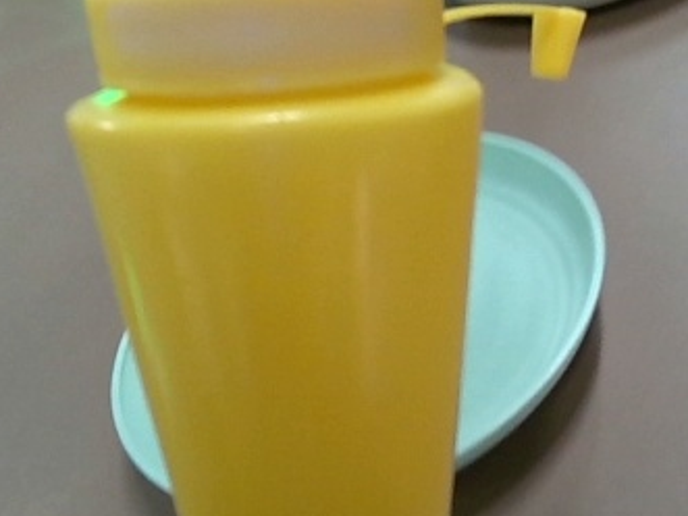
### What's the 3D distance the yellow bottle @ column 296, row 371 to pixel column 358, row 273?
1.1 cm

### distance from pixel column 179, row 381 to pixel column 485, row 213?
27.4 cm

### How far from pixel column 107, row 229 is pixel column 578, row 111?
34.5 cm

